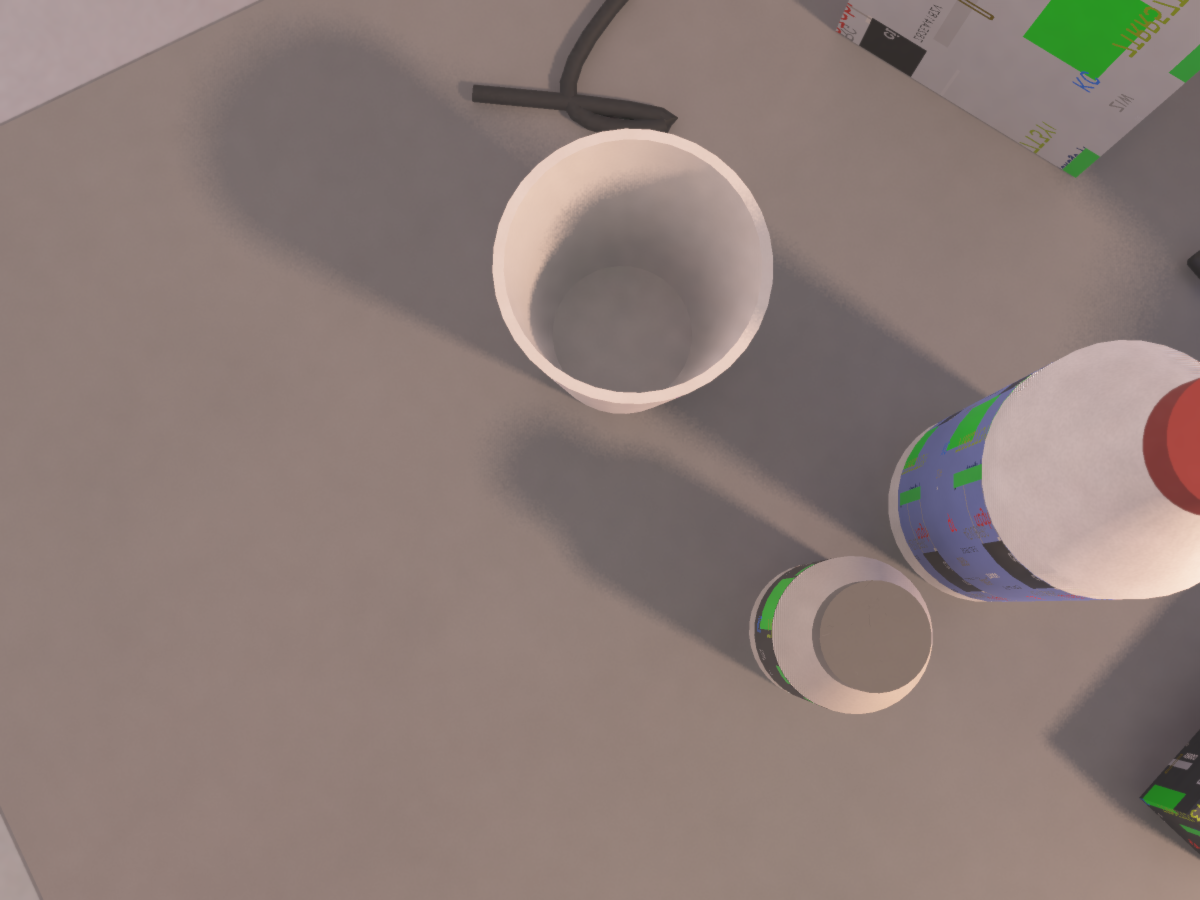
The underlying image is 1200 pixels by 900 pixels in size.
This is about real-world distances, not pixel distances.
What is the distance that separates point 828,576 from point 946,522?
1.51 inches

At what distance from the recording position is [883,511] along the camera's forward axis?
0.488m

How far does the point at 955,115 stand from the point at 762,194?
73 mm

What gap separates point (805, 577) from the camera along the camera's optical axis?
1.364ft

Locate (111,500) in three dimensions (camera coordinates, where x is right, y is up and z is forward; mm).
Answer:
(-164, -17, 484)

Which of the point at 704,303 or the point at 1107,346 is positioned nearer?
the point at 1107,346

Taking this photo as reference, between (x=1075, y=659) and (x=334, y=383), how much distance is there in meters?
0.265

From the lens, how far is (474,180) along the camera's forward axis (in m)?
0.498

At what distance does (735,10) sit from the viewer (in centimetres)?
50.6

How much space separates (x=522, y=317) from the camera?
41.1cm

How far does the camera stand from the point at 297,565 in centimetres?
48.3

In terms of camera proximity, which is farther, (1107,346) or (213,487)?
(213,487)

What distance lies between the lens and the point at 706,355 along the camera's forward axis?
44.2 centimetres

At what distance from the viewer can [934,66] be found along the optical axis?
487 millimetres

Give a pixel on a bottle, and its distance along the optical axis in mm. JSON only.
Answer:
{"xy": [842, 633], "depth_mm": 386}

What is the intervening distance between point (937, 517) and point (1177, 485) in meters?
0.126

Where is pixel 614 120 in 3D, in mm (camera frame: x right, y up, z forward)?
(5, 113, 495)
